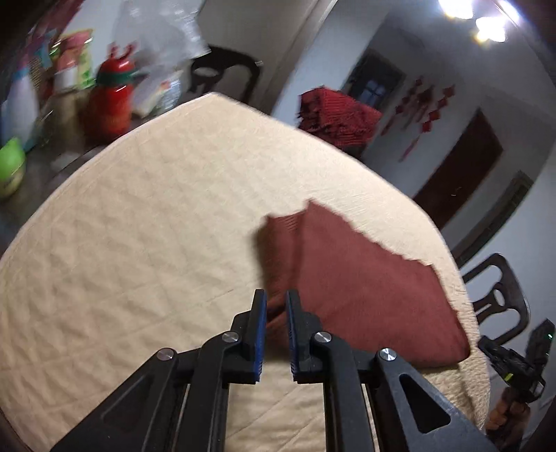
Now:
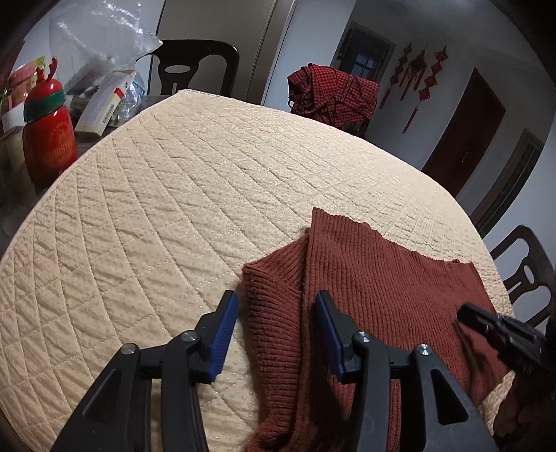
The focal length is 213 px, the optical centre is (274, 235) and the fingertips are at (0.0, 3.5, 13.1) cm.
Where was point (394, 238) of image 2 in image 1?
[365, 232]
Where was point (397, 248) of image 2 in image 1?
[365, 239]
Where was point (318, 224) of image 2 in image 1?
[309, 209]
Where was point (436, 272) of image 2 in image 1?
[396, 260]
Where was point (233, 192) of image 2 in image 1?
[248, 186]
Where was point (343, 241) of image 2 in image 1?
[325, 227]
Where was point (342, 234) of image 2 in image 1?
[325, 221]
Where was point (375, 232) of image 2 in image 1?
[349, 224]
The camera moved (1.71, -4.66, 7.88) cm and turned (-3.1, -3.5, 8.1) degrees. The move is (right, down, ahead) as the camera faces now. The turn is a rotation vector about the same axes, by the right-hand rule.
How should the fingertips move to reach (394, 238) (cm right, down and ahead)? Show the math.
Same point in image 1: (365, 232)
Lens distortion: noticeable, but triangulation still works here
Corrected for the turn = (365, 232) rotated by (3.1, 3.5, -8.1) degrees = (379, 206)
Parallax in y = 206 - 238 = -32 px
Pixels from centre = 206 - 235 = -29 px
Depth = (focal length * move down - pixels from centre * move ahead) / parallax = (213 * (-4.66) - (-29) * 7.88) / (-32) = (-992.58 - (-228.52)) / (-32) = -764.06 / (-32) = 23.9 cm
Right of the camera ~ 15.2 cm
Down from the camera ~ 0.4 cm
From the fingertips = (right, down, depth) - fingertips = (15.2, 0.4, 23.9) - (0.0, 3.5, 13.1) = (15.2, -3.1, 10.8) cm
Would the fingertips close on that exact spot? no
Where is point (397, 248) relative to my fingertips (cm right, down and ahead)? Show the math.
Same point in image 1: (365, 239)
Lens distortion: too large to triangulate
Depth by eye ~ 19.9 cm
Right of the camera ~ 13.1 cm
Down from the camera ~ 1.4 cm
From the fingertips = (right, down, depth) - fingertips = (13.1, 1.4, 19.9) - (0.0, 3.5, 13.1) = (13.1, -2.1, 6.8) cm
Would the fingertips close on that exact spot? no
